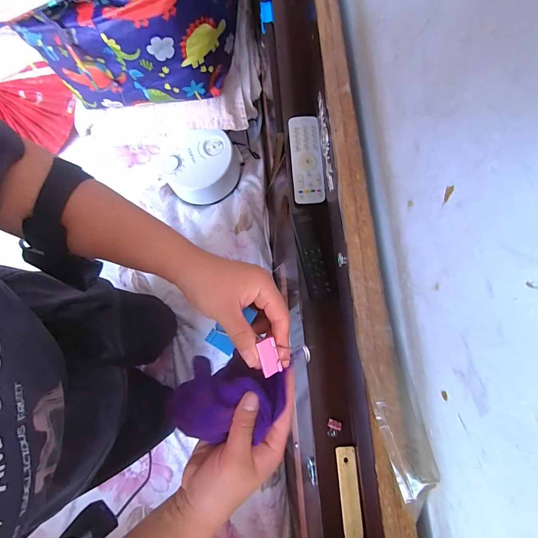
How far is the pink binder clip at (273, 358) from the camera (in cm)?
28.5
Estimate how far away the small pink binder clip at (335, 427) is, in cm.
49.1
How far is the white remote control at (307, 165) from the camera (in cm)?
56.0
